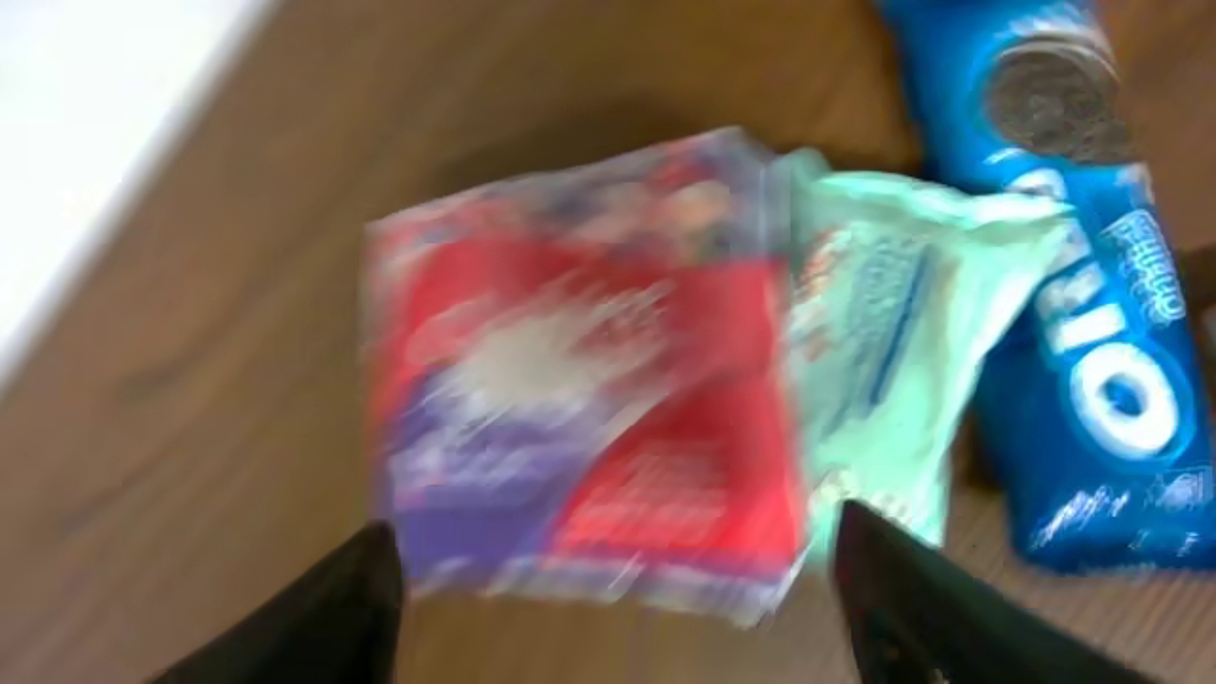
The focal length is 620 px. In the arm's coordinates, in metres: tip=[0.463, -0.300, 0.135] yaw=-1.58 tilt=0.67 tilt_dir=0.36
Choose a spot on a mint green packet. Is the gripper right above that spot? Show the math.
Mint green packet: at (893, 323)
Spot straight below the gripper: (673, 525)
Gap right in the image ~ 0.060 m
Gap up in the image ~ 0.057 m
Image right, in the arm's axes = (cos(yaw), sin(yaw)) = (cos(-1.58), sin(-1.58)) = (-0.009, -1.000)
Image up, in the arm's axes = (-sin(yaw), cos(yaw)) = (1.000, -0.009)
Move = gap right * image right + gap up * image up = 0.060 * (-0.009, -1.000) + 0.057 * (1.000, -0.009) = (0.056, -0.061) m
Goal = tip + move = (0.463, -0.300) + (0.056, -0.061) = (0.519, -0.361) m
Length of the move = sqrt(0.056**2 + (-0.061)**2) = 0.083 m
Lined up (within 0.02 m)? 0.083 >= 0.02, so no
